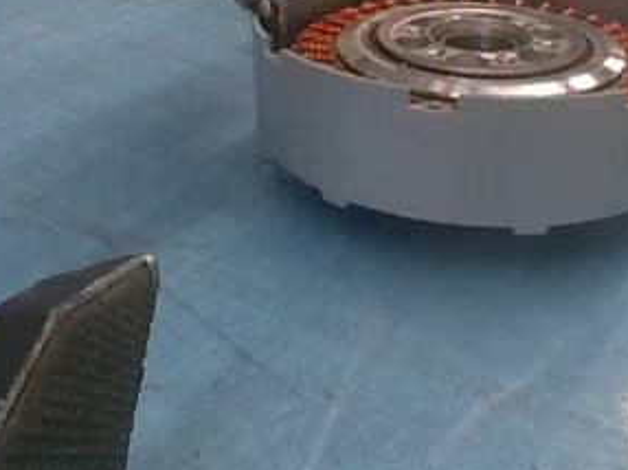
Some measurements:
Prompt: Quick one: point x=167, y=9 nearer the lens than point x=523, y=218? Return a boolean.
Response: False

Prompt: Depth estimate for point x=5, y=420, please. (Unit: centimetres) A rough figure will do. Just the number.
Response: 7

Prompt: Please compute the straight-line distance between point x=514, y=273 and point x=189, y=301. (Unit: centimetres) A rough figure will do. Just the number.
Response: 6

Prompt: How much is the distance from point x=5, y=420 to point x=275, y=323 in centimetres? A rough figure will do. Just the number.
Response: 8

